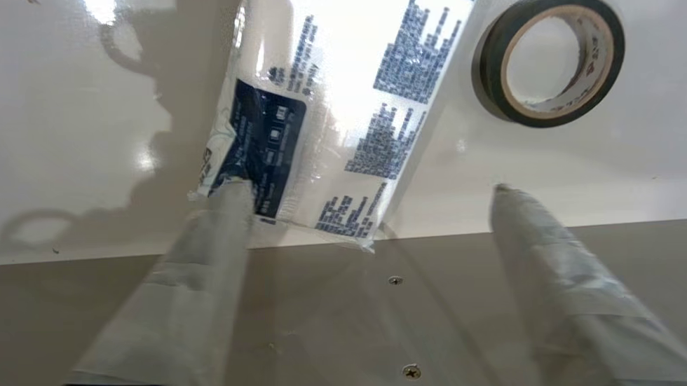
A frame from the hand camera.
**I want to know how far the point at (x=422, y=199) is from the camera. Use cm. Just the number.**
28.7

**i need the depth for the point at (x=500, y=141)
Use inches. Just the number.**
10.9

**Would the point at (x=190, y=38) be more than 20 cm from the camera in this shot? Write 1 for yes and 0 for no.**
1

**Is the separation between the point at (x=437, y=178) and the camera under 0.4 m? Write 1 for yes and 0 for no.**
1

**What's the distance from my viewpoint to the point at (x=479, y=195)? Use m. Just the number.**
0.288

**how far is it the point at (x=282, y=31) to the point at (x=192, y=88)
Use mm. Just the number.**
78

